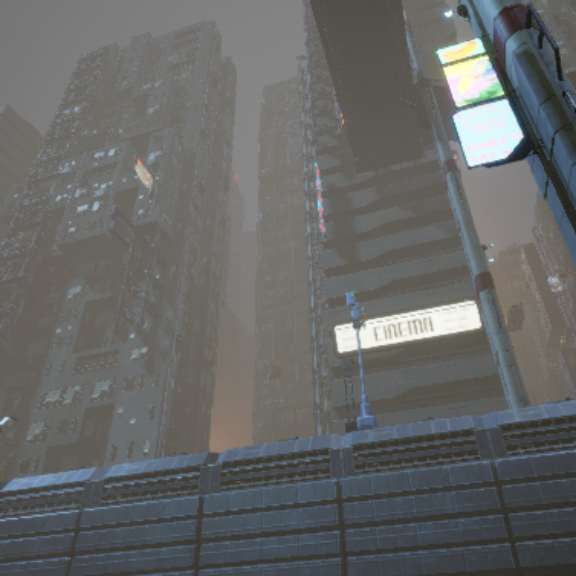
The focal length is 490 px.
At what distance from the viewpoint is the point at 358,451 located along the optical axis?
20.2m

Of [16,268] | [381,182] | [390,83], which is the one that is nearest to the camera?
[390,83]

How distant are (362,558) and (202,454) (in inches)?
352

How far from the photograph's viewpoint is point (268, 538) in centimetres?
1910

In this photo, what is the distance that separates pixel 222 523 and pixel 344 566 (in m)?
5.27

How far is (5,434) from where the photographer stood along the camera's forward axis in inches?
1792

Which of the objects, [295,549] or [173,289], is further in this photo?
[173,289]

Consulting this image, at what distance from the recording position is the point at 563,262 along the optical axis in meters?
50.5

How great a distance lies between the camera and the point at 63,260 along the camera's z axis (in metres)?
55.7

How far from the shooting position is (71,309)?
51.8 meters

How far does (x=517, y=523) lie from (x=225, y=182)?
5801 cm

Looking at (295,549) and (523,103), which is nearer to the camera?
(523,103)

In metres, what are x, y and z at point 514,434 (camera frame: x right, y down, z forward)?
(8.90, 5.76, 18.61)

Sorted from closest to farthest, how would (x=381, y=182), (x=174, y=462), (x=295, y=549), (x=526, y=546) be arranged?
(x=526, y=546)
(x=295, y=549)
(x=174, y=462)
(x=381, y=182)

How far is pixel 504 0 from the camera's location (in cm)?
1195

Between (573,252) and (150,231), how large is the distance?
1855 inches

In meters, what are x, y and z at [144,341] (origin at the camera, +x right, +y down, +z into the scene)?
(-13.20, 5.00, 46.12)

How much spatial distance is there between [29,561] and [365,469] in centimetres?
1540

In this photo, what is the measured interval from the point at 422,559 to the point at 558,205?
13326 millimetres

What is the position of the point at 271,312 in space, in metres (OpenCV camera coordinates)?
(-2.41, 3.83, 75.77)

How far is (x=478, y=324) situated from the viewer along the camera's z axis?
33.1 meters

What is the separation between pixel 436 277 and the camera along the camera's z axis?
37.5 m
